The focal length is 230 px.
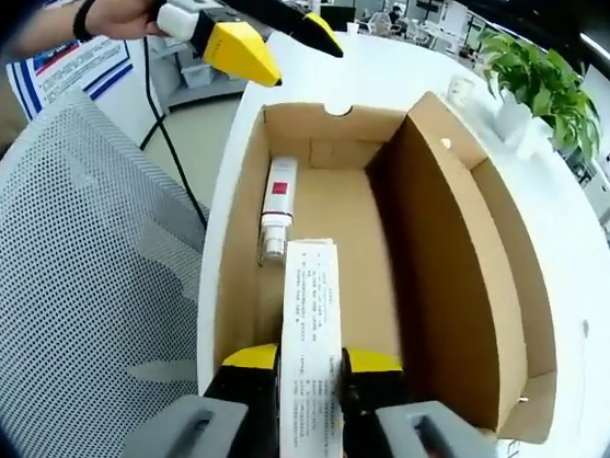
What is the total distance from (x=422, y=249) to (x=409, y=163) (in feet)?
0.289

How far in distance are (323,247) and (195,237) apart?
16.7 cm

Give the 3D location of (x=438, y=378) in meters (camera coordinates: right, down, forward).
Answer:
(0.101, 0.113, 0.126)

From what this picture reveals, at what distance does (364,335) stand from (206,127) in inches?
77.96

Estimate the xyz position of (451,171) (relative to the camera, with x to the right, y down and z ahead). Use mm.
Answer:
(136, -55, 180)

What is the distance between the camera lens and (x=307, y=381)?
82 mm

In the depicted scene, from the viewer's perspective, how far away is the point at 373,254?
8.39 inches

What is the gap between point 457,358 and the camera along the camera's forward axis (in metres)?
0.115

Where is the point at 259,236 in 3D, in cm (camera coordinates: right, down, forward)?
(-4.1, 0.6, 20.4)

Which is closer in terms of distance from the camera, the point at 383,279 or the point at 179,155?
the point at 383,279

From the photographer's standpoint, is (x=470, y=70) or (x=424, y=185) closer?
(x=424, y=185)

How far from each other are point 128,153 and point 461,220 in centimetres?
27.5

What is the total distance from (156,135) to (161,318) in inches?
84.59

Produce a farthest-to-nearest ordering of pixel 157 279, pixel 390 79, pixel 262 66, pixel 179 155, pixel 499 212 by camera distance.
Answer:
pixel 179 155
pixel 390 79
pixel 499 212
pixel 157 279
pixel 262 66

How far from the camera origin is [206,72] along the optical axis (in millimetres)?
1719

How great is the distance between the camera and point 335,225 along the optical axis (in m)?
0.230

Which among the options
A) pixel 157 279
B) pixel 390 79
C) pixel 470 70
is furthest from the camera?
pixel 470 70

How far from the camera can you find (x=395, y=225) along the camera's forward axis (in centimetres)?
23.1

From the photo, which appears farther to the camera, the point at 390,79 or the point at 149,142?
the point at 149,142

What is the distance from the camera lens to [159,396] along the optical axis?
0.125 meters

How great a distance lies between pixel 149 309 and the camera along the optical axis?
0.155 metres

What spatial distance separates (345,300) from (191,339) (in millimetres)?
148

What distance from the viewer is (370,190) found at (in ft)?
0.846
